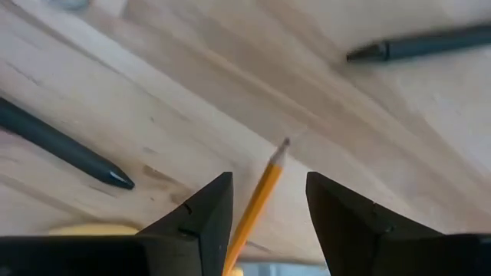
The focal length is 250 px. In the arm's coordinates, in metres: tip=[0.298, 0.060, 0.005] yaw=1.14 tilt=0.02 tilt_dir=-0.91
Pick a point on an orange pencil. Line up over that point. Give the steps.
Orange pencil: pixel (261, 191)
Going straight down, the gripper lands at: (271, 165)
Offset right in the image ≈ -0.004 m
Offset up in the image ≈ -0.012 m
Image right, in the arm's axes = (cos(yaw), sin(yaw)) = (cos(1.14), sin(1.14)) = (0.418, 0.909)
Image up, in the arm's axes = (-sin(yaw), cos(yaw)) = (-0.909, 0.418)
Move = offset right × image right + offset up × image up = -0.004 × (0.418, 0.909) + (-0.012) × (-0.909, 0.418) = (0.009, -0.009) m
Goal = tip + move = (0.298, 0.060) + (0.009, -0.009) = (0.307, 0.051) m
Distance to move = √(0.009² + (-0.009)²) = 0.013 m
Lined up to begin with (within 0.02 m)? 0.013 < 0.02, so yes
